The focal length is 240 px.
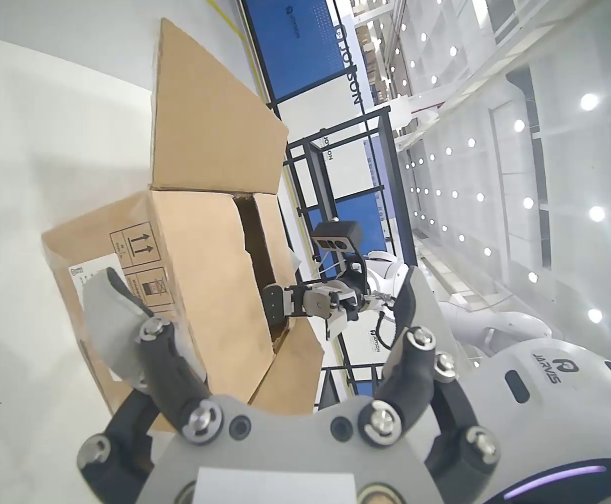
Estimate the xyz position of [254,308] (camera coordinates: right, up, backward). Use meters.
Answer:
(-0.062, -0.070, -0.289)

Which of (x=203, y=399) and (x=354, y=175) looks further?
(x=354, y=175)

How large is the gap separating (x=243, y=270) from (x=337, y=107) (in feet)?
10.636

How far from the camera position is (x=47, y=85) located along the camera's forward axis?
0.235 m

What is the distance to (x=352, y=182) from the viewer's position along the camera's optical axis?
122.43 inches

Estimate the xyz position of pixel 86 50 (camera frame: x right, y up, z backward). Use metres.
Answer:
(-0.927, 0.864, -0.889)

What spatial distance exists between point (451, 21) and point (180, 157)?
630.8cm

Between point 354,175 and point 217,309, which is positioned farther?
point 354,175

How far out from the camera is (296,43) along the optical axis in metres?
2.762

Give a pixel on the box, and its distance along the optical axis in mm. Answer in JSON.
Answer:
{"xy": [187, 271], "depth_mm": 196}

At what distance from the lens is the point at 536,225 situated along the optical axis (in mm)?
4149

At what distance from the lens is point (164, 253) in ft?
0.607

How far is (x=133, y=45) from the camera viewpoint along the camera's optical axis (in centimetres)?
114.0

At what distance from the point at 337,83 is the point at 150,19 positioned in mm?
2141

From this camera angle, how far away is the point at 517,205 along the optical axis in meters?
4.452

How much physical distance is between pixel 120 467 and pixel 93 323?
4.4 centimetres

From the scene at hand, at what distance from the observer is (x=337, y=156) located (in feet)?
10.006

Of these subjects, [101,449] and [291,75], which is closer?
[101,449]
